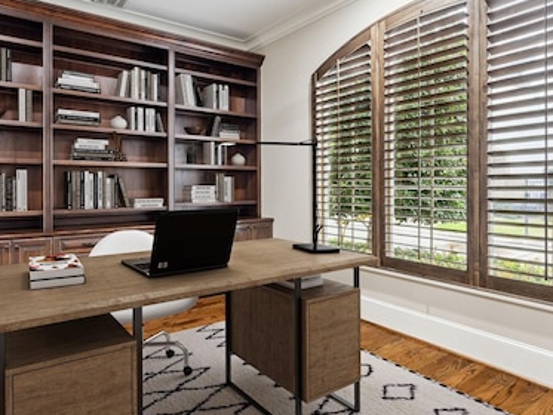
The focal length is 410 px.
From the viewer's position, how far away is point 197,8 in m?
3.58

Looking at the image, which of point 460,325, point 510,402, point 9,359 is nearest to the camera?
point 9,359

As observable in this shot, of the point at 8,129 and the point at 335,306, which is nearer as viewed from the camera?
the point at 335,306

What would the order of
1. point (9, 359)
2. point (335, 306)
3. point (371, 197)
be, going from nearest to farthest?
point (9, 359)
point (335, 306)
point (371, 197)

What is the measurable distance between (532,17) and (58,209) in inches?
137

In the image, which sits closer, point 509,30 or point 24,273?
point 24,273

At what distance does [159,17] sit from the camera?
3721 mm

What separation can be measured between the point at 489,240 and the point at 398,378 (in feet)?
3.22

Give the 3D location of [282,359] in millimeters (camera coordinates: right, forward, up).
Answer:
(16, 1896, -672)

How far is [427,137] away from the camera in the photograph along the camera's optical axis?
2.87 m

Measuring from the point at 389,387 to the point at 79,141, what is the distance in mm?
2878

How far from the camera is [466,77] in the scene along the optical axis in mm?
2637

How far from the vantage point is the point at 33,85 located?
2.98 metres

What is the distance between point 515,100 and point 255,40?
2.75 meters

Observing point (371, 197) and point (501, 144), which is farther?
point (371, 197)

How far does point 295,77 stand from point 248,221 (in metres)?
1.48

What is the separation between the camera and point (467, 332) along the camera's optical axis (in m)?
2.74

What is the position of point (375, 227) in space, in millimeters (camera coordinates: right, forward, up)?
(751, 3285, -144)

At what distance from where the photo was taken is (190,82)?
387cm

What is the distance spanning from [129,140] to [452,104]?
2.71 m

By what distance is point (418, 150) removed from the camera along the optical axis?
2925 millimetres

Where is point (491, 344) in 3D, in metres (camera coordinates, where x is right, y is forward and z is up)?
(1.26, 2.64, -0.81)

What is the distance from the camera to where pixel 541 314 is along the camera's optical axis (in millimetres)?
2444
